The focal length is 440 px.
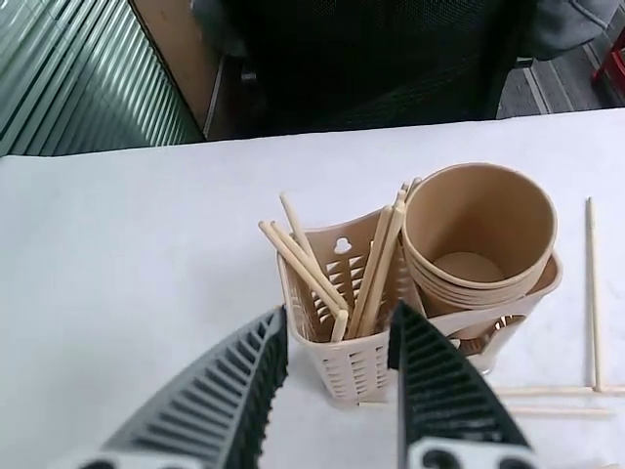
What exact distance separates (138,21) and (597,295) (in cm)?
94.7

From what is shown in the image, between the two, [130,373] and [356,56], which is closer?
[130,373]

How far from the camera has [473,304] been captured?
22.0 centimetres

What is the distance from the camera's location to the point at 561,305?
371 millimetres

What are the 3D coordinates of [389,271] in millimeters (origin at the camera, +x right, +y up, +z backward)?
(45, -21, -257)

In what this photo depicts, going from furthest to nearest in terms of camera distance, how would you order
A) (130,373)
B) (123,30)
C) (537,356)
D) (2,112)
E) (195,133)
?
(195,133) → (123,30) → (2,112) → (130,373) → (537,356)

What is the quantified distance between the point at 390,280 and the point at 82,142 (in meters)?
0.710

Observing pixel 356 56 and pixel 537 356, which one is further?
pixel 356 56

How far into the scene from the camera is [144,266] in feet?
1.491

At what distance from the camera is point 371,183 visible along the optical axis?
1.544 ft

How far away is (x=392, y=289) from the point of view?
10.68 inches

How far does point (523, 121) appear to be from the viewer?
1.593ft

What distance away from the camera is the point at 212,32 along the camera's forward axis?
69.9cm

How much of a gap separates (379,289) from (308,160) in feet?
0.896

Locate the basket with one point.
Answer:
[352,375]

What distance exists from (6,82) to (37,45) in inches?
3.71

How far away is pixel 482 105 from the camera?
2.605 feet

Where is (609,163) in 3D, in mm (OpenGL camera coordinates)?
(296, 71, -440)
